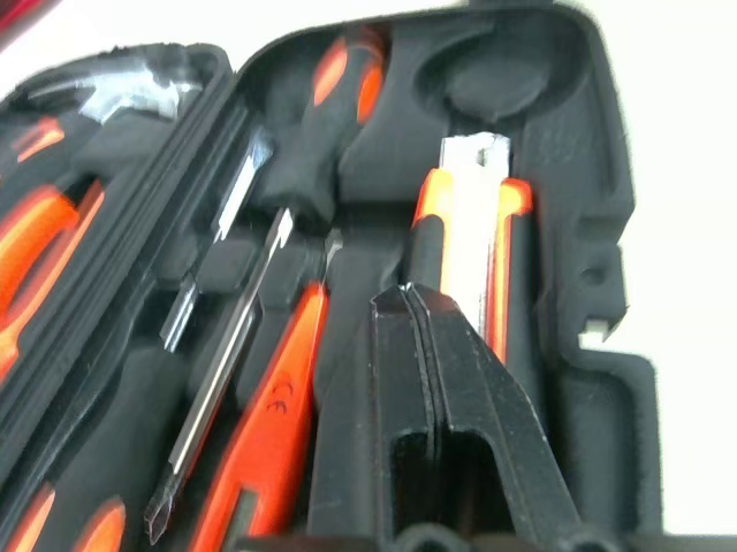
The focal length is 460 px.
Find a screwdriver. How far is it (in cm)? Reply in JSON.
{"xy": [255, 489], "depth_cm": 10.2}
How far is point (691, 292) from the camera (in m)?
0.123
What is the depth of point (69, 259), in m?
0.150
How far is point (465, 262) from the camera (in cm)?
11.5
